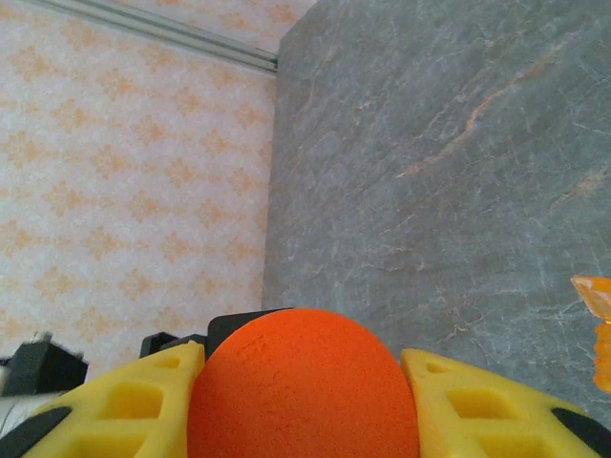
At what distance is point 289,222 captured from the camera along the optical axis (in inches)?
24.80

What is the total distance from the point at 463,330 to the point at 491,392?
0.913ft

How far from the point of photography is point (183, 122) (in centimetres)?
72.3

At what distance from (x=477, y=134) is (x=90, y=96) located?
0.638 meters

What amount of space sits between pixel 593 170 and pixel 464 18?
0.625 feet

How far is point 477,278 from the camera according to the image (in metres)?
0.311

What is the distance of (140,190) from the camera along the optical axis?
2.245 ft

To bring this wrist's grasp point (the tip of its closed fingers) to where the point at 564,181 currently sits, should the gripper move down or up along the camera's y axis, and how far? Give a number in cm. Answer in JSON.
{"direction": "up", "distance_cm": 6.6}

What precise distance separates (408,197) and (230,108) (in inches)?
20.07

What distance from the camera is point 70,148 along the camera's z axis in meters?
0.631

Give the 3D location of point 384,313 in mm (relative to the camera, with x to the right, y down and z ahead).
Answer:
(82, 96, 408)

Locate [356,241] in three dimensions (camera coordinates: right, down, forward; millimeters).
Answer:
(58, 20, 462)

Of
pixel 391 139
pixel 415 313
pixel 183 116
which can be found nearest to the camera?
pixel 415 313

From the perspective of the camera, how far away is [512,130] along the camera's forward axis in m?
0.294

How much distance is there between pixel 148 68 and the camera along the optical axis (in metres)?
0.693

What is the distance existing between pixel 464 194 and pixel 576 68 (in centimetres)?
11.9

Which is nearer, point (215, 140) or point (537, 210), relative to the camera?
point (537, 210)

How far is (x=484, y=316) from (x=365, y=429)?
27.0 centimetres

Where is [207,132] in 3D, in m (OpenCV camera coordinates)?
(-0.204, -0.188, 0.745)

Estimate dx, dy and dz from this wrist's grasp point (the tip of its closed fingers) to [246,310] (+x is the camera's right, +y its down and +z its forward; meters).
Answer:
(-0.131, 0.141, 0.683)

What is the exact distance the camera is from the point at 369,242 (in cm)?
43.9

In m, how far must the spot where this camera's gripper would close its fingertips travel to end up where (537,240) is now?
0.244

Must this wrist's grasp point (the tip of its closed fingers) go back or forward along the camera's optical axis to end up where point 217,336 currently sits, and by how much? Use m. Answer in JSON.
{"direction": "forward", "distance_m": 0.052}

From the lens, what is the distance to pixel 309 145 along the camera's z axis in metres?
0.589

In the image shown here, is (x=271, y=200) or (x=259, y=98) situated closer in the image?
(x=271, y=200)

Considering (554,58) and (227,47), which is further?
(227,47)

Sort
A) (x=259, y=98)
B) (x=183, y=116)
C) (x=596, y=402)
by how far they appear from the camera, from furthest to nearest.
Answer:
(x=259, y=98)
(x=183, y=116)
(x=596, y=402)
